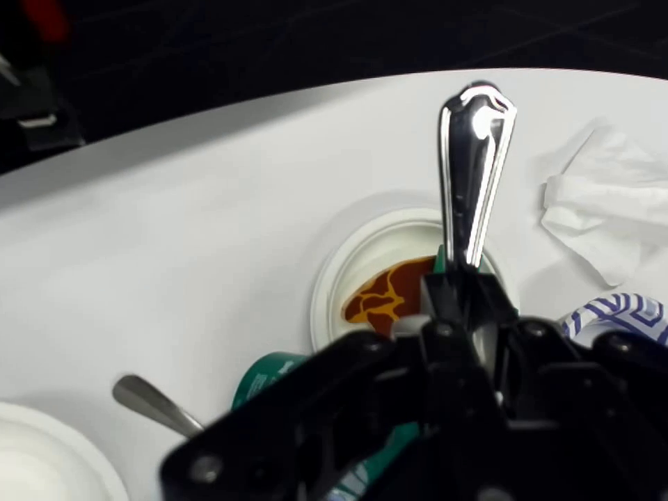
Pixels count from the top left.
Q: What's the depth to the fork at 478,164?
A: 154 millimeters.
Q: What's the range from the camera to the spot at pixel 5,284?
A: 312 millimeters.
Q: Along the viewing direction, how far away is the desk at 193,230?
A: 336 millimeters.
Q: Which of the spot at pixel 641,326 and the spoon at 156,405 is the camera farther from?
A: The spot at pixel 641,326.
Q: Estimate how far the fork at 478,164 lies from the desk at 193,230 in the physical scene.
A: 226 millimeters.
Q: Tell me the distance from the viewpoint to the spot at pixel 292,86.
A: 1172 millimeters.
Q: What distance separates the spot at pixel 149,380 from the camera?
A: 326 millimeters.
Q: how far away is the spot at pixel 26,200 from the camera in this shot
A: 316 millimeters.
